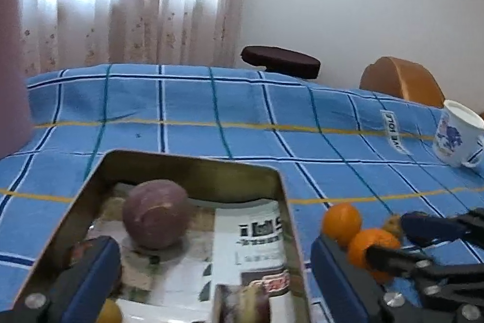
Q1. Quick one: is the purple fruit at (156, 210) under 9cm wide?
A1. yes

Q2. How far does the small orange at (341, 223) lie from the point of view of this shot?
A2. about 22.4cm

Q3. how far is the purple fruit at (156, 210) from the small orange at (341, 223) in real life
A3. about 14.9cm

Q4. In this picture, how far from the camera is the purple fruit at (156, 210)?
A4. about 18.8cm

